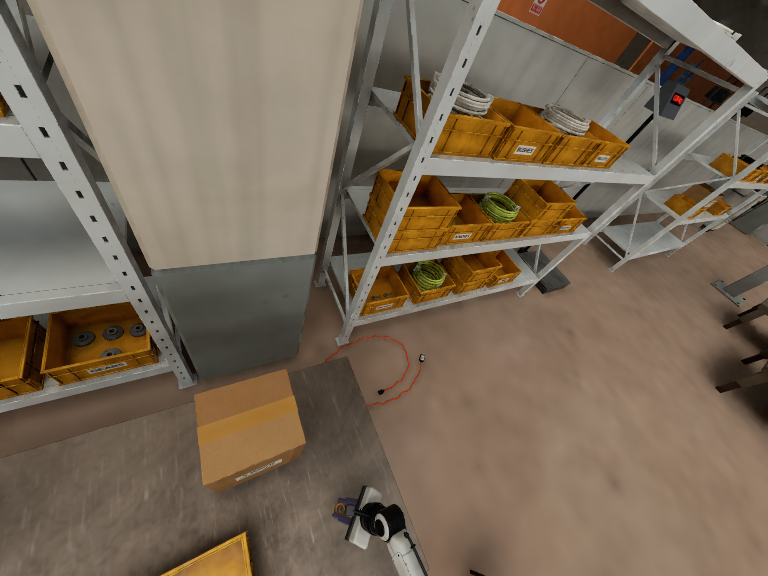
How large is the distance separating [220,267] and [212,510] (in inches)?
30.99

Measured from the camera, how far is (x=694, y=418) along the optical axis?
2794 millimetres

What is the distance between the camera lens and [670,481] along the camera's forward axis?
2.270 meters

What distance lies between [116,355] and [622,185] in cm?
632.8

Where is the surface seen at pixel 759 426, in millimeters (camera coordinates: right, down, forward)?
(3966, 1463, 3025)

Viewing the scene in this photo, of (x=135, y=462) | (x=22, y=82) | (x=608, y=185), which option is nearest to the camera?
(x=22, y=82)

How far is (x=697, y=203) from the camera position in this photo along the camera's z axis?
12.058ft

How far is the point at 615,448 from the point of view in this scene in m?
2.300

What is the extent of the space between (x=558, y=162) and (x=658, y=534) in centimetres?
260.0

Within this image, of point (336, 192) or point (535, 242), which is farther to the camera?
point (535, 242)

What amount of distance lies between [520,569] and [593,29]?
1295.8 cm

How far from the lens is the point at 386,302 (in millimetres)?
1965

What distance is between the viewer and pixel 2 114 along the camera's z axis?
55.7 cm

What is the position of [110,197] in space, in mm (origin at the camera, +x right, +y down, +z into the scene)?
(-1117, -370, 1170)

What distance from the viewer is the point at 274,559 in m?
0.863

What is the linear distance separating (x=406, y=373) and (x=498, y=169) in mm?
1489

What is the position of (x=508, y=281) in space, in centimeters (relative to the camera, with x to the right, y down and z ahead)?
(116.9, -6.1, 268.9)

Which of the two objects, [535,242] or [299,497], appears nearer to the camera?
[299,497]

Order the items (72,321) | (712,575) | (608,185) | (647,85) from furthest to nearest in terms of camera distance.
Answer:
1. (608,185)
2. (647,85)
3. (712,575)
4. (72,321)

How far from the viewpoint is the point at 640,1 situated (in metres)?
0.903

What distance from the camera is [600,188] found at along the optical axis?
14.302 feet

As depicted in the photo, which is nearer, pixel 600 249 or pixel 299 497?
pixel 299 497

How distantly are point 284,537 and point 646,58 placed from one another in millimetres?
16545
